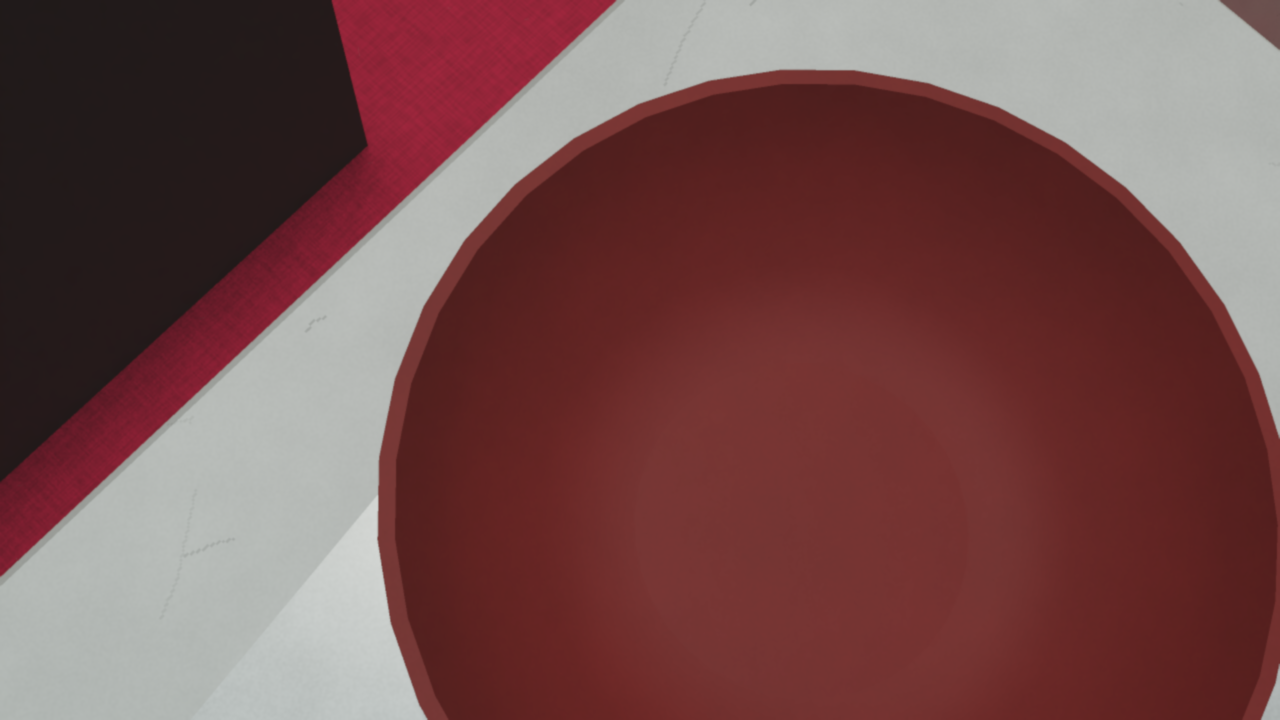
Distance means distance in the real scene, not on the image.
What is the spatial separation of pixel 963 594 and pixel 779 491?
0.042 metres

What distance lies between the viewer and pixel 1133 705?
27.1 centimetres

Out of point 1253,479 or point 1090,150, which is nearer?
point 1253,479

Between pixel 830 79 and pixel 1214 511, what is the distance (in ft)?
0.357

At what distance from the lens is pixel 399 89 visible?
3.708ft

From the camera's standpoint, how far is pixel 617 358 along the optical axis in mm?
297

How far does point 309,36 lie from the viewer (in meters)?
0.911

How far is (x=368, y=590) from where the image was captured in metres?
0.290

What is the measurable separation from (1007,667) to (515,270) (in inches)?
4.89

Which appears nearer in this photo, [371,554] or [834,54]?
[371,554]

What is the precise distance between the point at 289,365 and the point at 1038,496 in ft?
0.511

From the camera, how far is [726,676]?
0.287 m

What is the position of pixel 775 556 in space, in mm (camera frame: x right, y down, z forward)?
(27, 40, 294)

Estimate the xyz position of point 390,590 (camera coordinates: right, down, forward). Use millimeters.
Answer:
(-42, 39, 247)

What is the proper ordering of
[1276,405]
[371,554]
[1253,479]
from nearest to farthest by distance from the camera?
[1253,479]
[371,554]
[1276,405]

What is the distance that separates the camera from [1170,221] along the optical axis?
32.5 cm

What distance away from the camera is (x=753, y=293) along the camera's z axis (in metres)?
0.304

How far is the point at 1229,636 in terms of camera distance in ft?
0.866

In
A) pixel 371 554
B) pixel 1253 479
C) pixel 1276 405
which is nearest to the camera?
pixel 1253 479

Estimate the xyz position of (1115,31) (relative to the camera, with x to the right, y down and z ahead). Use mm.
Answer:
(110, -76, 336)

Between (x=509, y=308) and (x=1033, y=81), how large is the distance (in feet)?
0.450
